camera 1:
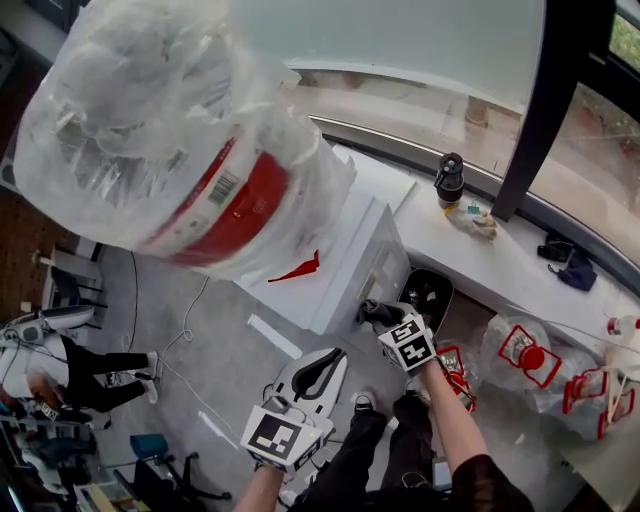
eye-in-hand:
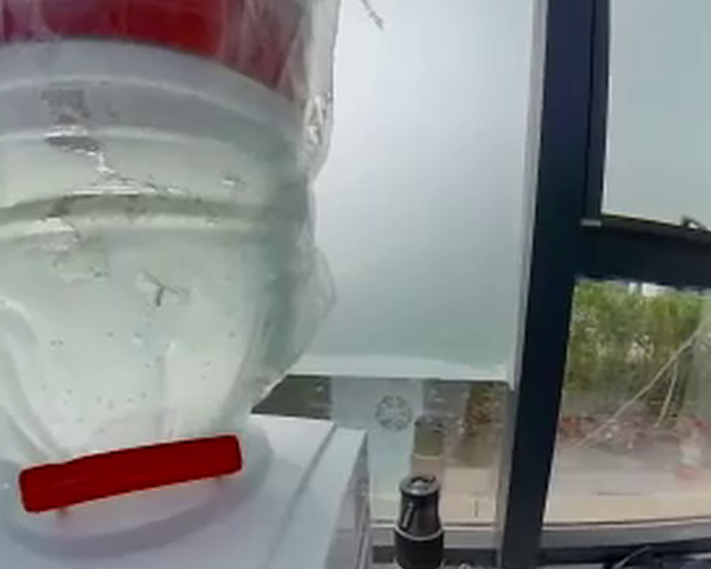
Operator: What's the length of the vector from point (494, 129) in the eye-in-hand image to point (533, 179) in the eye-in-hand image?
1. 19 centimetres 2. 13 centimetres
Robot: 2. 13 centimetres
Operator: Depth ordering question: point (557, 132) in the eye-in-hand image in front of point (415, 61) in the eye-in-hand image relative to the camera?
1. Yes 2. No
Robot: 1. Yes
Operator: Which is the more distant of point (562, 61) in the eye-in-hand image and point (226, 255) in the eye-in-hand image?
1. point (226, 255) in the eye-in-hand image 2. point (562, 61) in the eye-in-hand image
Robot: 2. point (562, 61) in the eye-in-hand image
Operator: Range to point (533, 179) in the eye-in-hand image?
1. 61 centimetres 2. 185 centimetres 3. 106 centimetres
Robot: 1. 61 centimetres
